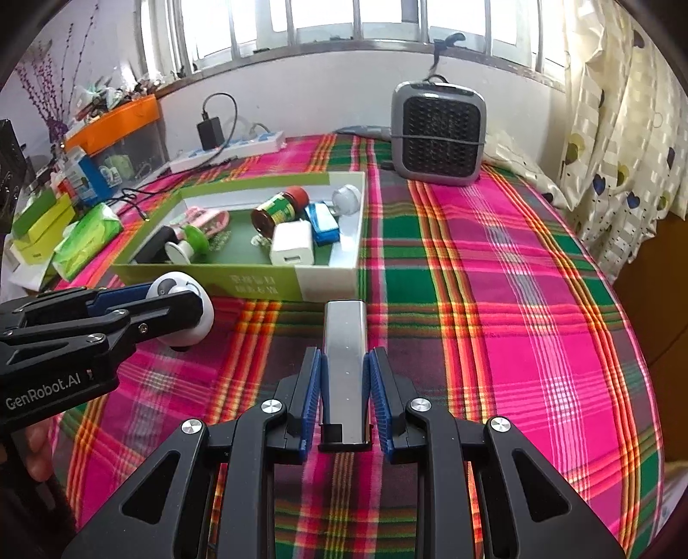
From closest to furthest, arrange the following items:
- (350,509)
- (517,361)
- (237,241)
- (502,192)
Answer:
(350,509) → (517,361) → (237,241) → (502,192)

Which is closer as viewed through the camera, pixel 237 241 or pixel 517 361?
pixel 517 361

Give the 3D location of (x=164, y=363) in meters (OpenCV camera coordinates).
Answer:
(-0.130, 0.055, 0.157)

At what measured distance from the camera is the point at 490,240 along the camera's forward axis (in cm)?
22.7

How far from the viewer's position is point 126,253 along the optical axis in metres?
0.207

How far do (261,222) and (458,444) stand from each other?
0.230m

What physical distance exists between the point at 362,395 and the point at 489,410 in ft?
0.276

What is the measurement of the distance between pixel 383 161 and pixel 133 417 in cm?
41.3

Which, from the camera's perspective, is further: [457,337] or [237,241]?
[237,241]

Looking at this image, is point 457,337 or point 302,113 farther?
point 302,113

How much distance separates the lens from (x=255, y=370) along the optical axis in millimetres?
154

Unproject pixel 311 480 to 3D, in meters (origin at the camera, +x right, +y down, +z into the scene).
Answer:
(-0.016, 0.098, 0.108)

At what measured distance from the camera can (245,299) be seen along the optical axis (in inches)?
7.65

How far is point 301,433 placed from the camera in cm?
7.1

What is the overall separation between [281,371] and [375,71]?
1.853 ft

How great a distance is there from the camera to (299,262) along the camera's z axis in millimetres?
207

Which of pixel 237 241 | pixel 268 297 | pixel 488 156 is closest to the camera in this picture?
pixel 268 297

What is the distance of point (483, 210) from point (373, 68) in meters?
0.396

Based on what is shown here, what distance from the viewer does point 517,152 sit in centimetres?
38.9

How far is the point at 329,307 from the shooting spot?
139mm

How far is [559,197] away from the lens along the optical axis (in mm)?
354

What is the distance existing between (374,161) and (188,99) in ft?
1.722

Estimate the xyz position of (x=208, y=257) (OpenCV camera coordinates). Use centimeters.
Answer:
(-12.9, -3.0, 23.1)
